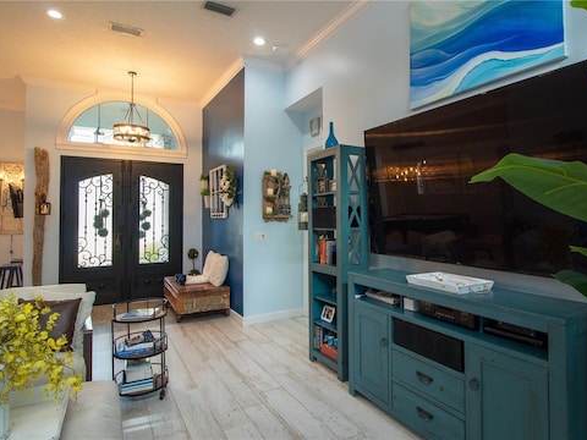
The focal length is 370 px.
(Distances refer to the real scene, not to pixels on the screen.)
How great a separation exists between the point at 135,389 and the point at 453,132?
2.84 m

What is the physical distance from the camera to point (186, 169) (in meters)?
6.58

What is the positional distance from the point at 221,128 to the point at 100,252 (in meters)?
2.72

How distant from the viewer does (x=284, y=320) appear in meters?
4.75

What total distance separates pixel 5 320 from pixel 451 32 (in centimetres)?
286

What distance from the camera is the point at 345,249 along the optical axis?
2.91 meters

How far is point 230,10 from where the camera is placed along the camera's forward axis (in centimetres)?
362

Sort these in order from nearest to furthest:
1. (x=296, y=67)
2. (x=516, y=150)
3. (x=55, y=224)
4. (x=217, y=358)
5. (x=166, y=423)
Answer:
(x=516, y=150) → (x=166, y=423) → (x=217, y=358) → (x=296, y=67) → (x=55, y=224)

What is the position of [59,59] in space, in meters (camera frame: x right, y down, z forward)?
(-2.92, -2.02, 4.93)

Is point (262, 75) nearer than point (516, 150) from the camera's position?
No

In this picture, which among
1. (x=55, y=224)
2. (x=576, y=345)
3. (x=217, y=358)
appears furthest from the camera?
(x=55, y=224)

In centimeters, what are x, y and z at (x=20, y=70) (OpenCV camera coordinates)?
(-368, -203, 537)

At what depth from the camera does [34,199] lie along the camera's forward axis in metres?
5.69

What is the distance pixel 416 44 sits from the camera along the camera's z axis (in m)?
2.68

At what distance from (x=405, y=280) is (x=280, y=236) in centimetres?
267

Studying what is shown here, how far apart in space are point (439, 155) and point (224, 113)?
3.92 metres

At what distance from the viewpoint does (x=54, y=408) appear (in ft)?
5.50

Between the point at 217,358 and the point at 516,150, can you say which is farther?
the point at 217,358

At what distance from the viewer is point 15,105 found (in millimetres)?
6936

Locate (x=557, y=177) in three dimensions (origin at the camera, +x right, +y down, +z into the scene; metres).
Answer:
(0.44, -0.07, 0.58)

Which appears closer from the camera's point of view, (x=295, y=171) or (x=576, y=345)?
(x=576, y=345)

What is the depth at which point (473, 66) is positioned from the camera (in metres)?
2.23

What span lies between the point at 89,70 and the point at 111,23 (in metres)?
1.56
